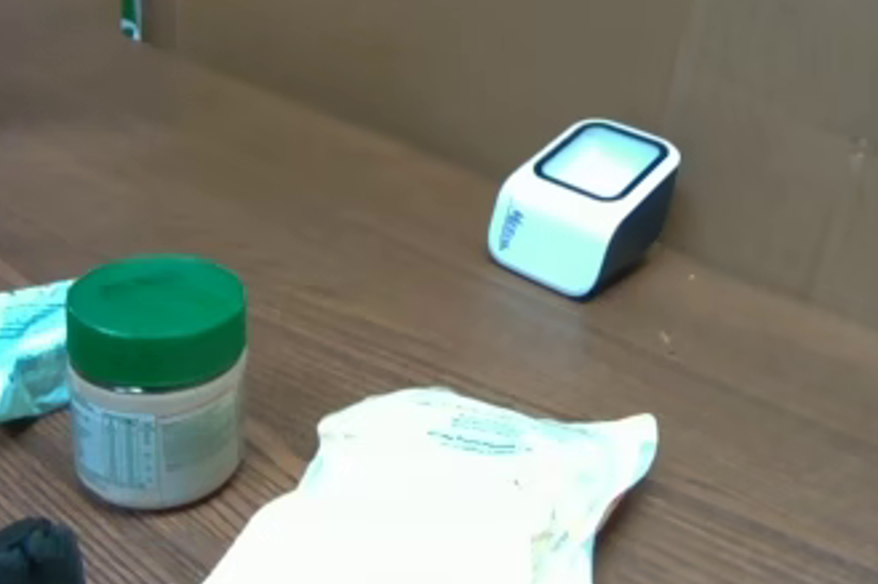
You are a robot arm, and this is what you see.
Question: Switching this landscape shot to portrait by rotating it 90 degrees to the left, is the green lid below or above the white barcode scanner?
Answer: Below.

Question: Suppose the image is mirrored top-to-bottom; is the white barcode scanner then positioned lower in it than the green lid?
Answer: Yes.

Question: If the white barcode scanner tows the green lid behind it, which way is the pair heading in the image, left or right?
Answer: Right.

Question: A horizontal line sweeps up the photo from the bottom edge. Which of the white barcode scanner or the green lid does it touch first?
Answer: The green lid.

